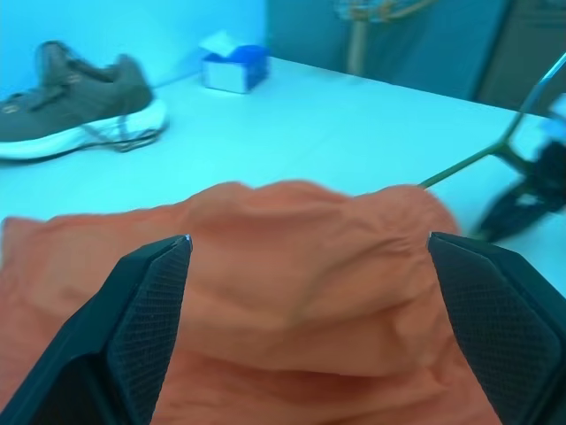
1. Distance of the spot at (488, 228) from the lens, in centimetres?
34.7 centimetres
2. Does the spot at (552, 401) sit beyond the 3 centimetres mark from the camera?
yes
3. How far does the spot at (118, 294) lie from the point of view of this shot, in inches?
2.6 inches
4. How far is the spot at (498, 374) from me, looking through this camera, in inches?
2.8 inches
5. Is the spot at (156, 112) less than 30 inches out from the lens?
yes
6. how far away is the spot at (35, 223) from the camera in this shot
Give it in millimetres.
308 millimetres
